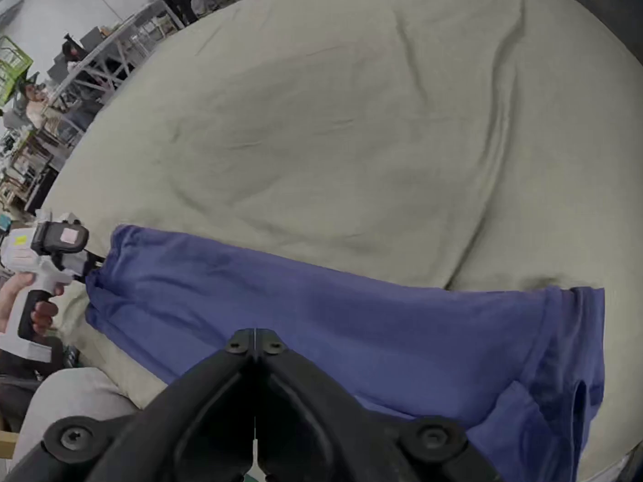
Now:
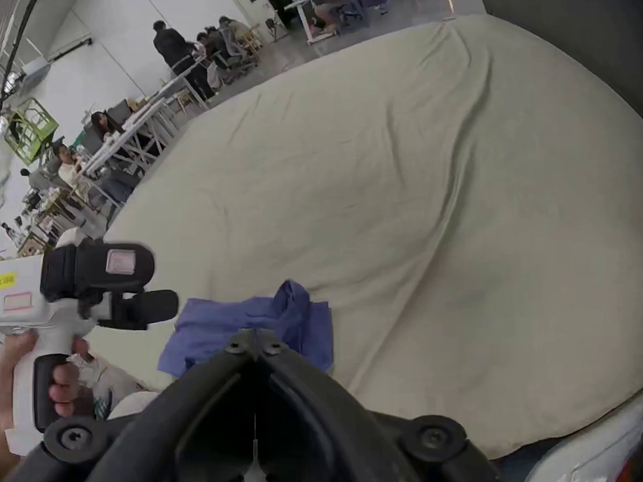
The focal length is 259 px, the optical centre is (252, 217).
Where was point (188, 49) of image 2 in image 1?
out of view
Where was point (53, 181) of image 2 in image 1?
[24, 119]
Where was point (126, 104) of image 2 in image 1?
[98, 31]
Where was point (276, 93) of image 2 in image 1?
[260, 4]
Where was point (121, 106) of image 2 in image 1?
[93, 33]
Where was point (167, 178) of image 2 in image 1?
[127, 100]
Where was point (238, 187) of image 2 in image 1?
[198, 100]
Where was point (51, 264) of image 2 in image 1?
moved
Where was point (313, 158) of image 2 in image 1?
[296, 62]
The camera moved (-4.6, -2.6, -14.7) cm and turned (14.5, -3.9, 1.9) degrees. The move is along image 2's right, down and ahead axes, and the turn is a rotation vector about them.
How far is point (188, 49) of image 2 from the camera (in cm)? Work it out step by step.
In image 1: out of view, so can't triangulate
Depth by eye ≈ 373.8 cm
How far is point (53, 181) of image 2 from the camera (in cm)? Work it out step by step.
In image 1: (24, 119)
Lens distortion: too large to triangulate
Depth by eye ≈ 248.3 cm
